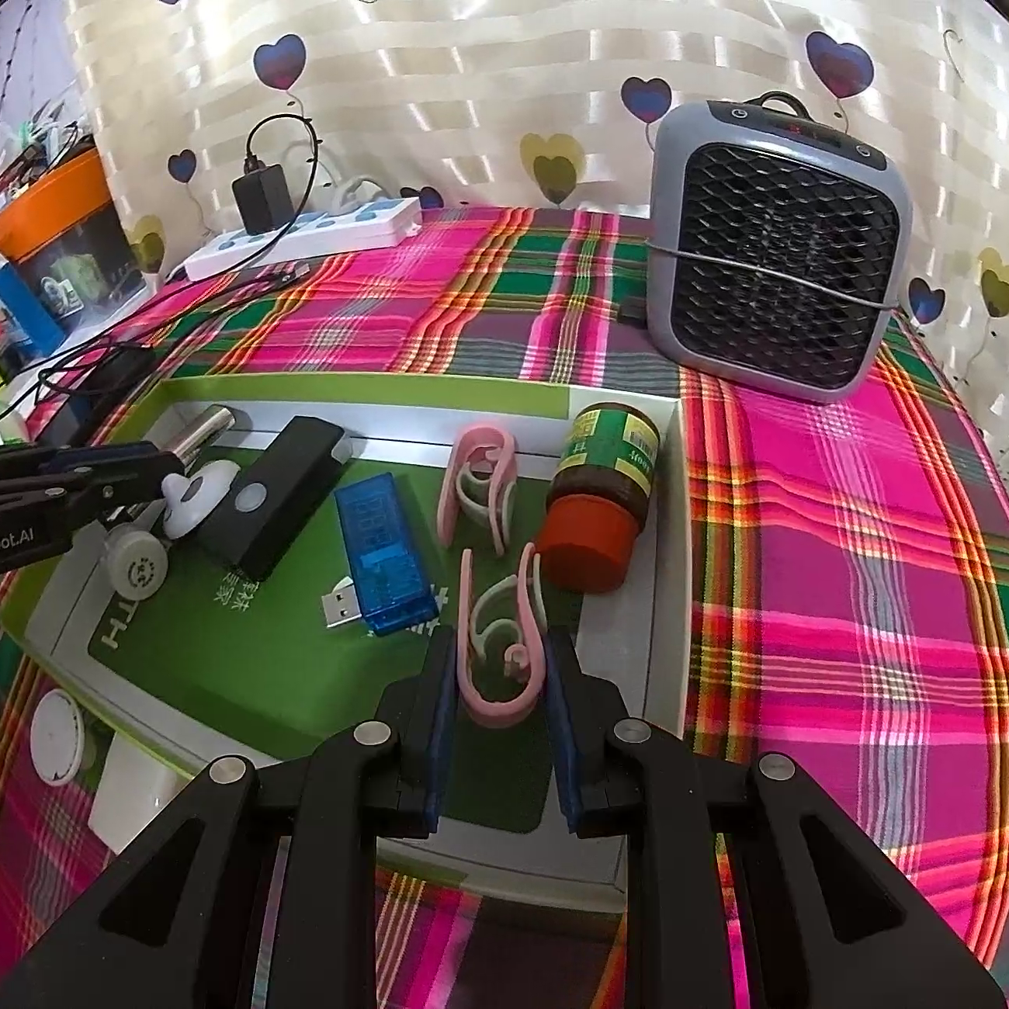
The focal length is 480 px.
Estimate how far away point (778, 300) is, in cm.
15.8
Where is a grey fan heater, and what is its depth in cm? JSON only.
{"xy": [780, 222], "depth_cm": 13.3}
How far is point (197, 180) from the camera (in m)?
0.38
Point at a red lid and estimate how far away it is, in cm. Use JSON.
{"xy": [586, 537], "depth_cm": 12.6}
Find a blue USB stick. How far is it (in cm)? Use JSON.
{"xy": [392, 597], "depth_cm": 13.2}
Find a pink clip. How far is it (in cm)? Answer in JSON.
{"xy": [483, 450], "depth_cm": 16.2}
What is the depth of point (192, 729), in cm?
12.3
